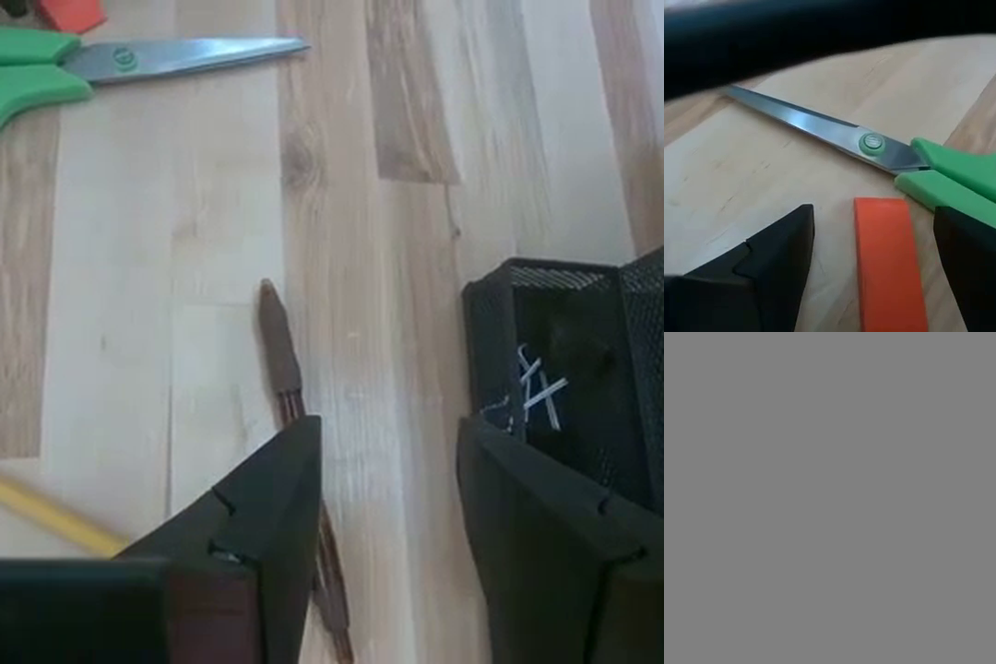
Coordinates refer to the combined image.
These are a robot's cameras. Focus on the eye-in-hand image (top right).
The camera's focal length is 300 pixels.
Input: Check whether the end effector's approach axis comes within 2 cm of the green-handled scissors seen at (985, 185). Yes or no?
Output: no
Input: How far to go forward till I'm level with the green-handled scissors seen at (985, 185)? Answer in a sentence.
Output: Along the tool axis, the green-handled scissors seen at (985, 185) sits beyond the tool tip by 0.8 cm.
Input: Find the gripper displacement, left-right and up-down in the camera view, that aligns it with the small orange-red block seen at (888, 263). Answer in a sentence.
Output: Lining up the fingers on the small orange-red block seen at (888, 263) means moving them 0.3 cm right and 0.5 cm down.
